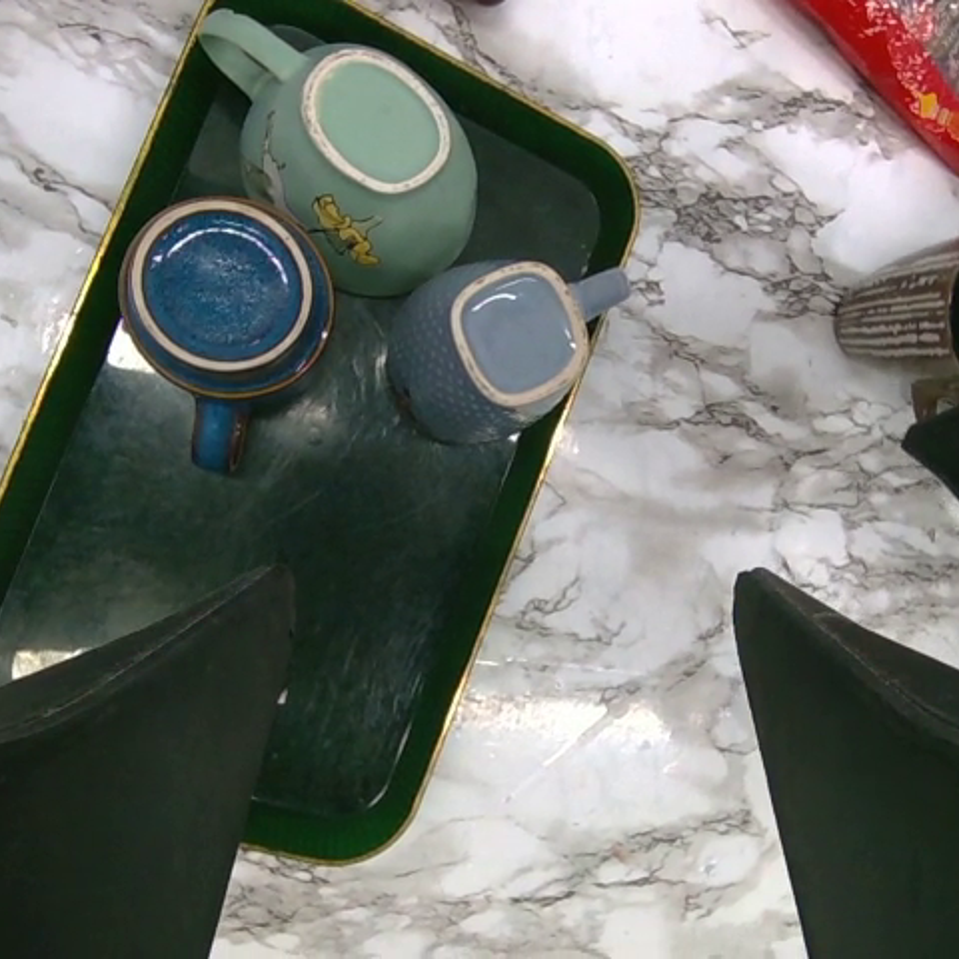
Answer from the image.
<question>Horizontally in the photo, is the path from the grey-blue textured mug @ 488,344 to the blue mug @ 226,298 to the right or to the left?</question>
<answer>left</answer>
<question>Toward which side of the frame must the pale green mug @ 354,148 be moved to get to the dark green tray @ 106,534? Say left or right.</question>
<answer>left</answer>
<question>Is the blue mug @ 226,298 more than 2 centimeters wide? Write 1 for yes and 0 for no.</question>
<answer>1</answer>
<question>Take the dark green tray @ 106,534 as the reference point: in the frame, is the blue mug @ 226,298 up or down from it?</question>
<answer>up</answer>
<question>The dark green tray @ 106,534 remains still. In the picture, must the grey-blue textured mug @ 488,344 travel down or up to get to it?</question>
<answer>down</answer>
